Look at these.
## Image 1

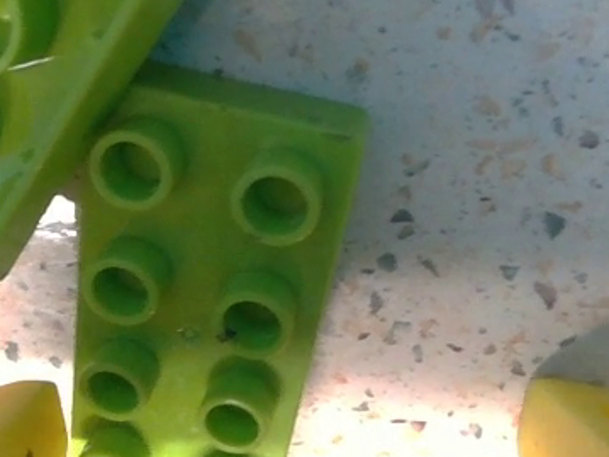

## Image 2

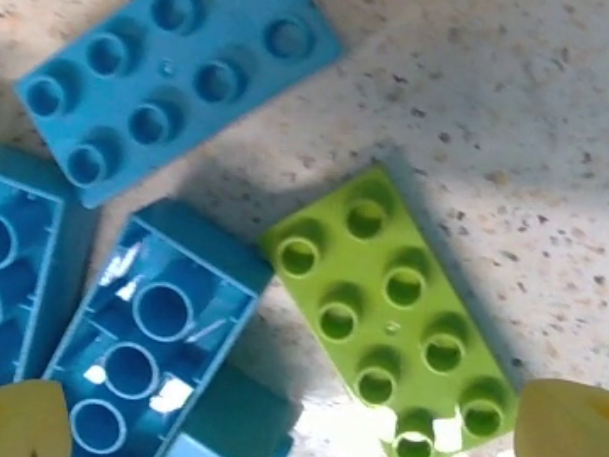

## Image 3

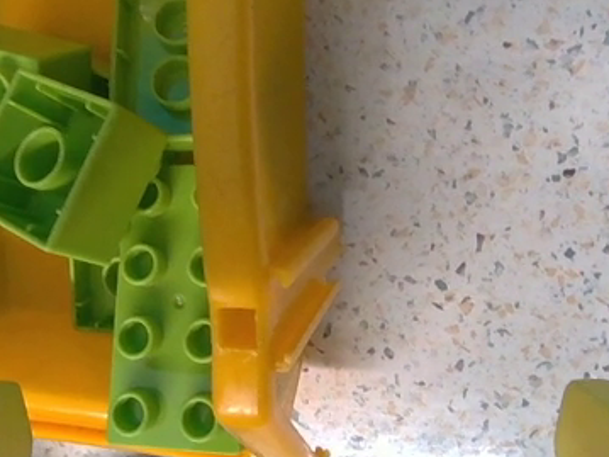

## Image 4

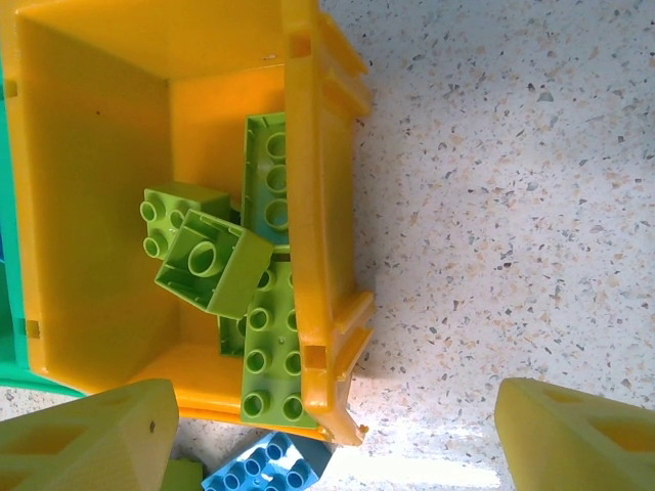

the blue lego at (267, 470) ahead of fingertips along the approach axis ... 2.4 inches
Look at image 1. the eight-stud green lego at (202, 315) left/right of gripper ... left
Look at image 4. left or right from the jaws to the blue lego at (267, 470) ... left
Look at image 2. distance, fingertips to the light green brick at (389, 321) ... 2.1 inches
